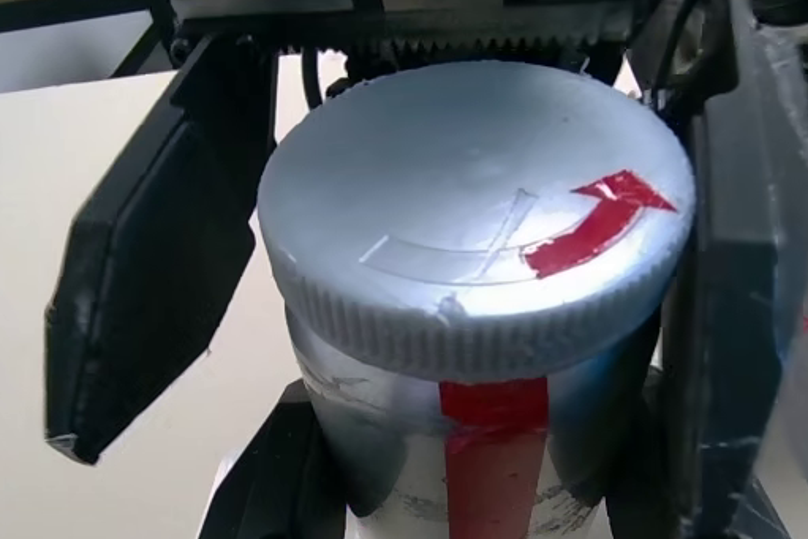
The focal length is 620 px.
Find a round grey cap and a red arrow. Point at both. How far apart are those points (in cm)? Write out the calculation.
Round grey cap: pixel (475, 222), depth ≈ 6.8 cm
Red arrow: pixel (622, 193), depth ≈ 7.0 cm
Gap in the image plane ≈ 1.7 cm
Depth gap = 7.0 − 6.8 = 0.2 cm
Distance = √(gap in the image plane² + depth gap²) = √(1.7² + 0.2²) = 1.7 cm
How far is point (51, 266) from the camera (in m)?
0.456
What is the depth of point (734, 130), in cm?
7.9
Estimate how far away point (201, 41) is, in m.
0.115
